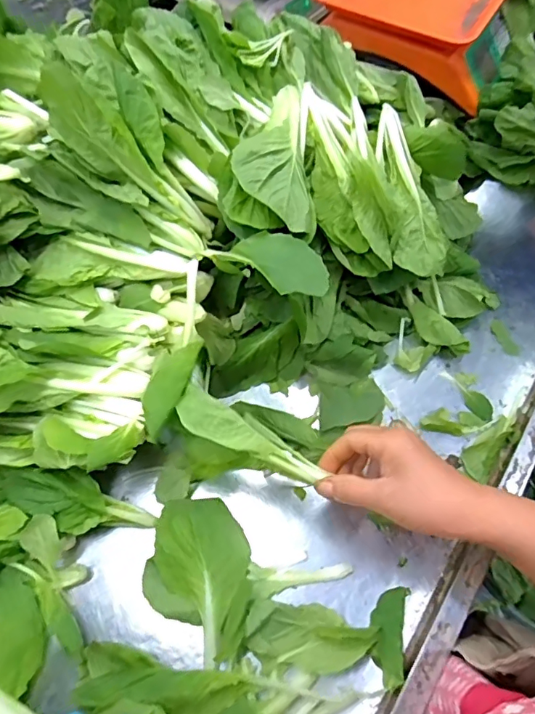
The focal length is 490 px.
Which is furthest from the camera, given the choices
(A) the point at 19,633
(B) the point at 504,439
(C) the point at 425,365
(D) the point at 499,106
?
(D) the point at 499,106

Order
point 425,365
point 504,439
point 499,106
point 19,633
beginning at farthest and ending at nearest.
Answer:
point 499,106, point 425,365, point 504,439, point 19,633

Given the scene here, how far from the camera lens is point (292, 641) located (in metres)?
0.382

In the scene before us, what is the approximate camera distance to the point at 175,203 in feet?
1.348

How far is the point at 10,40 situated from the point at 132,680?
545mm

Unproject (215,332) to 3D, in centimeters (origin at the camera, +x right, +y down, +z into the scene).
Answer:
(-4.9, -2.4, 46.9)

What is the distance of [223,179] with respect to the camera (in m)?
0.417

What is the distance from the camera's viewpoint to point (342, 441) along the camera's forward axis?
14.99 inches

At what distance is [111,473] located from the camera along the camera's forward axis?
1.486ft

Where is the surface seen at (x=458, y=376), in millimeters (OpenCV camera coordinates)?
(198, 20, 490)

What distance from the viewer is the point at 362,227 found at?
441mm

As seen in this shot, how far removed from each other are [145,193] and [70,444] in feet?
0.677

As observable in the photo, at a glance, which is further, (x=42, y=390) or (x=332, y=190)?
(x=332, y=190)

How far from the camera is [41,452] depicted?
388mm

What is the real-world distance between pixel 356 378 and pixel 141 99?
0.313 meters

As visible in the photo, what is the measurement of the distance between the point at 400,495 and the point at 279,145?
306mm

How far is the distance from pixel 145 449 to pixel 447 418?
294 millimetres

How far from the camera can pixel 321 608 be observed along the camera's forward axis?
0.395m

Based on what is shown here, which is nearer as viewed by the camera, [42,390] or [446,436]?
[42,390]

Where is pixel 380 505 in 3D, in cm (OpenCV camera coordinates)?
(8.1, 10.6, 34.5)

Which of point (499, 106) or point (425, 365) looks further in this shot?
point (499, 106)

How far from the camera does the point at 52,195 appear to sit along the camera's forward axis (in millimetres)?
422

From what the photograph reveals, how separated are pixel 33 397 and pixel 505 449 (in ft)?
1.338
